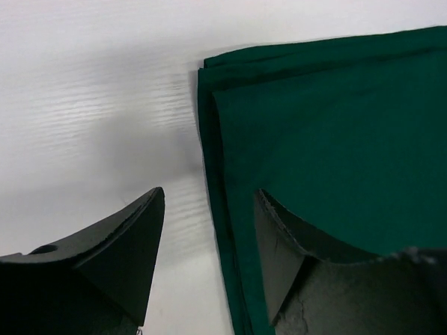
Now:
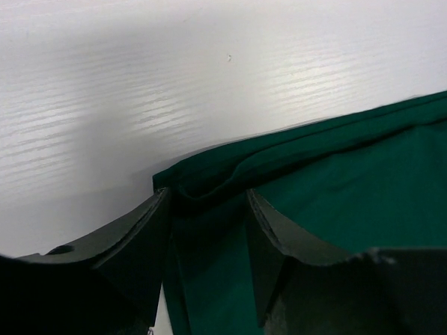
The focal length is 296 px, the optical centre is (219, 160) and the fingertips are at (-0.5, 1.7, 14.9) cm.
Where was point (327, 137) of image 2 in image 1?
[351, 50]
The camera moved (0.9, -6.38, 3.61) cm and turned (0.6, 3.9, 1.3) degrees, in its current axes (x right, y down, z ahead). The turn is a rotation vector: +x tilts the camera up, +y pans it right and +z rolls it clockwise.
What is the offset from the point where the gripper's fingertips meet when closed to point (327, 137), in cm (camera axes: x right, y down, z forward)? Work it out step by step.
Match in image 1: (351, 50)
Lens distortion: small
Without the rotation = (351, 50) rotated by (-0.6, -3.9, -1.3) degrees = (325, 54)
Shift in y = 54 - 137 = -83 px
Pixels from centre = 54 - 160 = -106 px
Depth = (focal length * move down - pixels from centre * move ahead) / shift = (296 * (-6.38) - (-106) * 3.61) / (-83) = (-1888.48 - (-382.66)) / (-83) = -1505.82 / (-83) = 18.1 cm
Right of the camera = (x - centre x) * depth / focal length = (327 - 219) * 18.1 / 296 = 6.6 cm
Down from the camera = (y - centre y) * depth / focal length = (137 - 160) * 18.1 / 296 = -1.4 cm
From the fingertips = (right, down, depth) - fingertips = (6.6, -1.4, 18.1) - (-0.5, 1.7, 14.9) = (7.1, -3.1, 3.2) cm
Between the fingers? no
